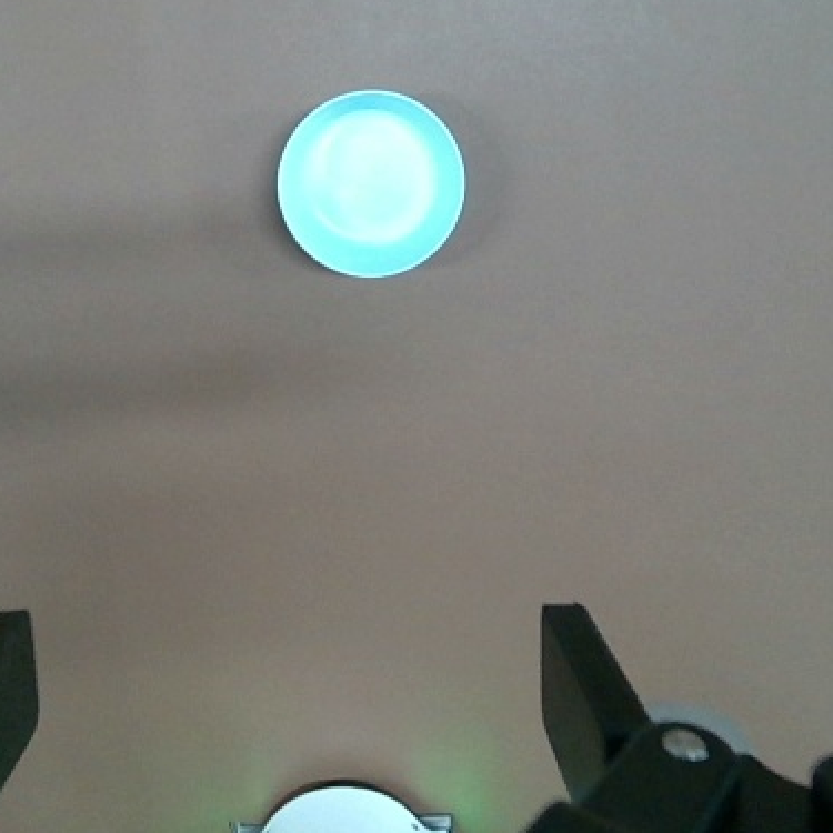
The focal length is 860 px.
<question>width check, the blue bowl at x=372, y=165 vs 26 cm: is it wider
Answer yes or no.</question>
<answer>no</answer>
